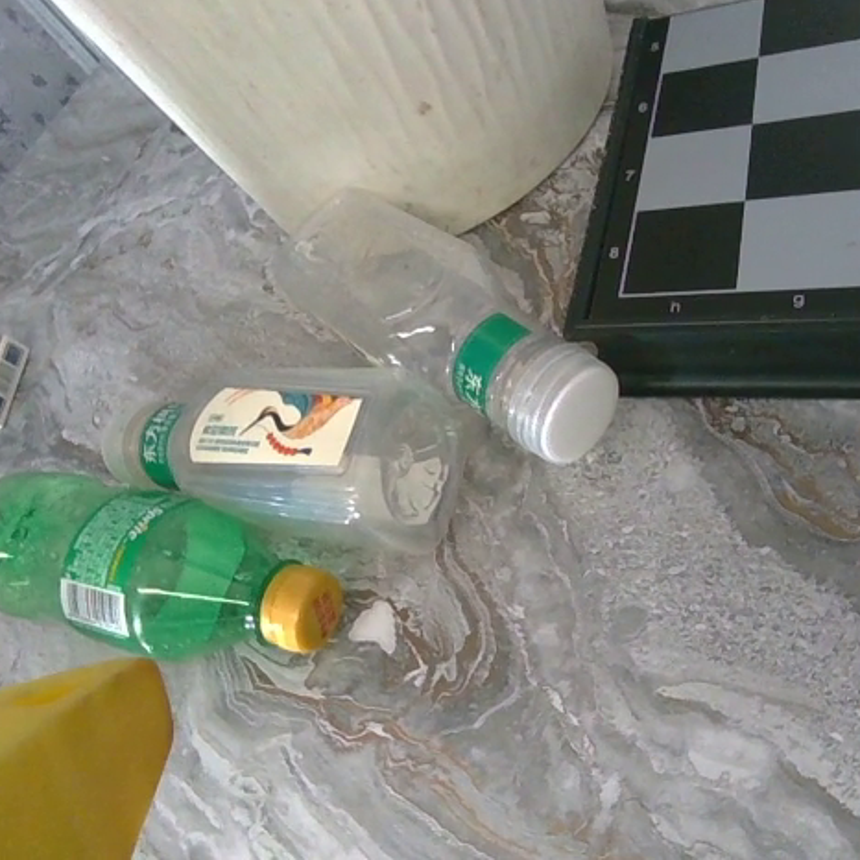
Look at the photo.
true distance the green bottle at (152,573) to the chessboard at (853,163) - 0.285m
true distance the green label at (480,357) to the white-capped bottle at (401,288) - 0.046m
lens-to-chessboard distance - 0.249m
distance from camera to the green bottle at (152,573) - 0.254m
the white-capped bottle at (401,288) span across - 0.047m
